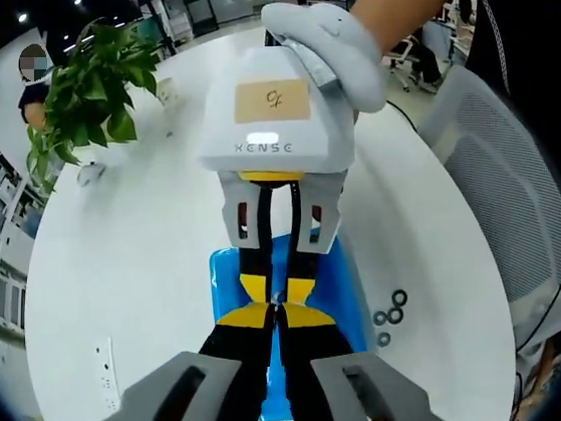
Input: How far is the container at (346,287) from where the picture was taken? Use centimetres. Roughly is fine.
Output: 17 cm
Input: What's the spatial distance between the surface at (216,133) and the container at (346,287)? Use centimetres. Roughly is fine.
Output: 16 cm
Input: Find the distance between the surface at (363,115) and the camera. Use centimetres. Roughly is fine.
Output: 35 cm
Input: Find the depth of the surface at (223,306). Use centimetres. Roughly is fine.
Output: 17 cm
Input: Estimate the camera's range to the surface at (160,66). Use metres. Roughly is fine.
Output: 0.95 m
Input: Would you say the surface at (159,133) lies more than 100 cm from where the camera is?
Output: No
